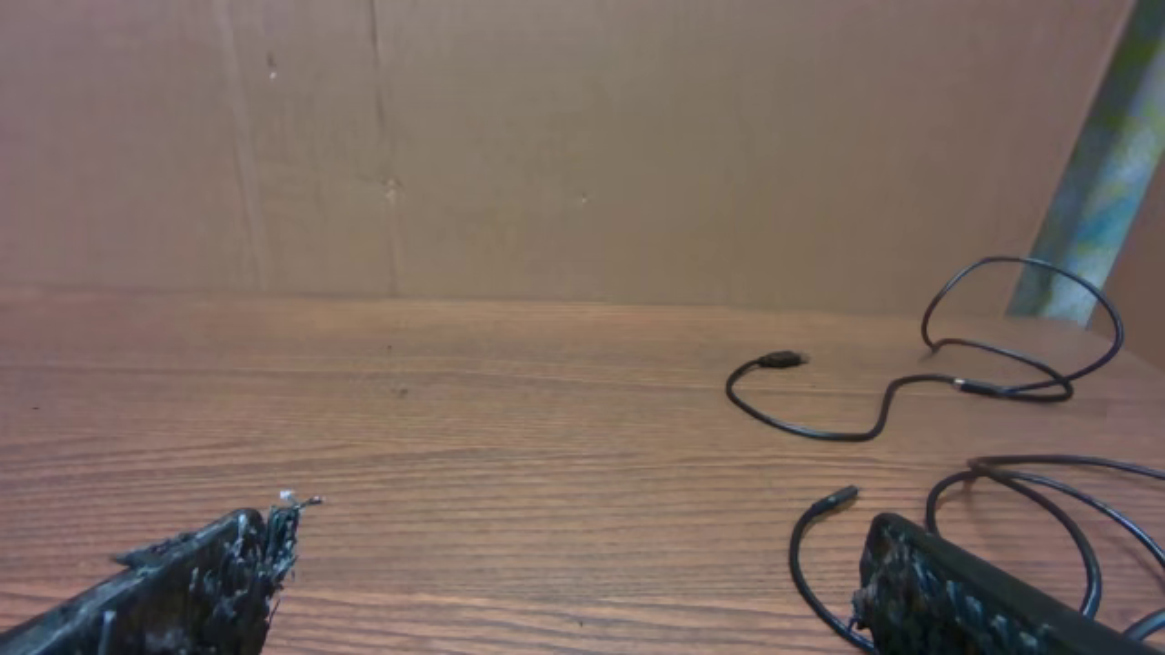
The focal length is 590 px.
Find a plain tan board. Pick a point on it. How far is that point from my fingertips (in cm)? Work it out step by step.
Where the fingertips would meet: at (575, 541), depth ≈ 9.5 cm
Plain tan board: at (694, 151), depth ≈ 56.9 cm
Ahead = object depth - fingertip depth = 56.9 - 9.5 = 47.4 cm
Right of the fingertips ≈ 11.3 cm
Down from the fingertips ≈ -20.2 cm
Straight-line distance = sqrt(ahead^2 + right^2 + down^2) = sqrt(47.4^2 + 11.3^2 + (-20.2)^2) = 52.7 cm
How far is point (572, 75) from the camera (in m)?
0.542
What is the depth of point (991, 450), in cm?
41.8
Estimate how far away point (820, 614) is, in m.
0.293
